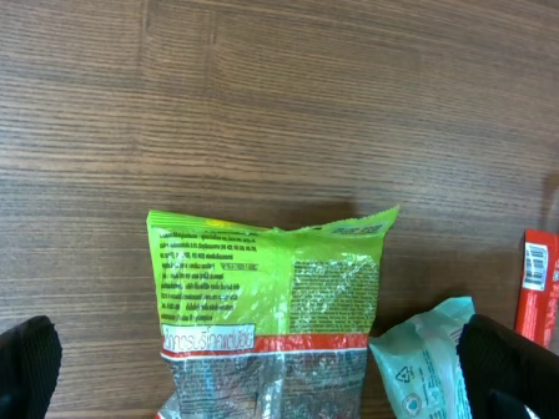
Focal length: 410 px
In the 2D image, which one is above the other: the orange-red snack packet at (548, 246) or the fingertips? The orange-red snack packet at (548, 246)
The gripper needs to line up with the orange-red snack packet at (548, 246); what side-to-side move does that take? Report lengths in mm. Right 209 mm
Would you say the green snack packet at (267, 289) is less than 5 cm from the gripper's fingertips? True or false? False
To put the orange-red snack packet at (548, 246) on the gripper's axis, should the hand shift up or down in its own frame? Down
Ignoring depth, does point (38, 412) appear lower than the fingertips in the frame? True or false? True
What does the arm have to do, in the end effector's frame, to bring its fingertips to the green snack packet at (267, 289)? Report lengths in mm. Right 4 mm, then down 62 mm, then forward 94 mm
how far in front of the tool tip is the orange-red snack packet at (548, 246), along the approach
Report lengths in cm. Approximately 17.5 cm
